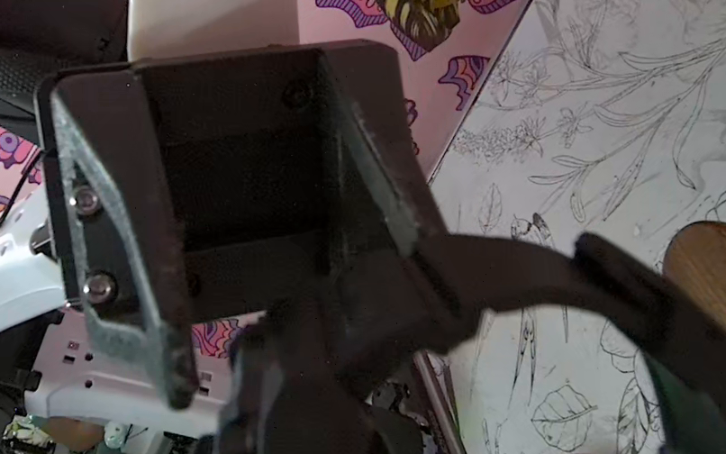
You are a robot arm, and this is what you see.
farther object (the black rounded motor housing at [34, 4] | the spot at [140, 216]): The black rounded motor housing at [34, 4]
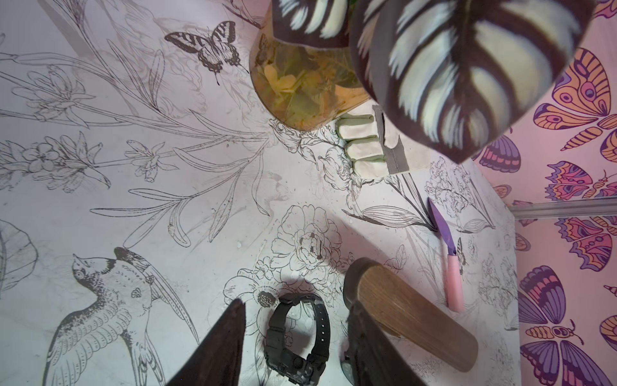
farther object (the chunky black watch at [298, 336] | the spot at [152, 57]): The chunky black watch at [298, 336]
